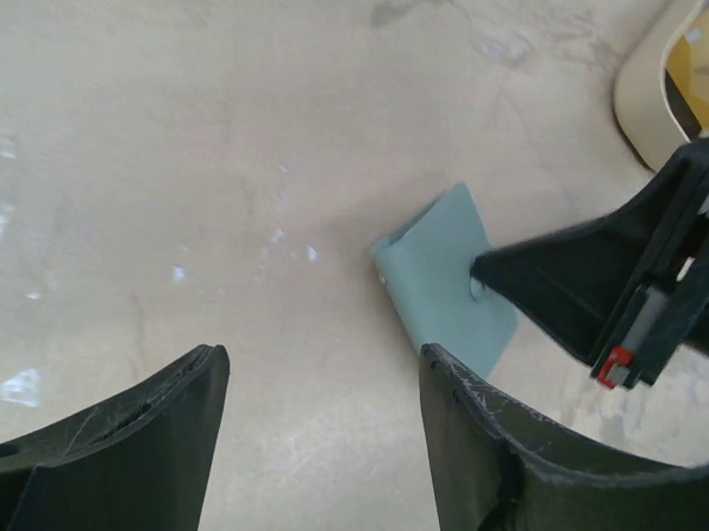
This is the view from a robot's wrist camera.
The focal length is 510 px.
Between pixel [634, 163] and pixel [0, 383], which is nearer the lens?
The closer one is pixel [0, 383].
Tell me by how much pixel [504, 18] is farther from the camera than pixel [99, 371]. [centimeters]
Pixel [504, 18] sits 10.3 cm further back.
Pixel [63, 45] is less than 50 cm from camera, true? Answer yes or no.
Yes.
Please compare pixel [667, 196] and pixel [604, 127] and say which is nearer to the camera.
I'd say pixel [667, 196].
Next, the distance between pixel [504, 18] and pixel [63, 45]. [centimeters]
Just about 26.6 cm.
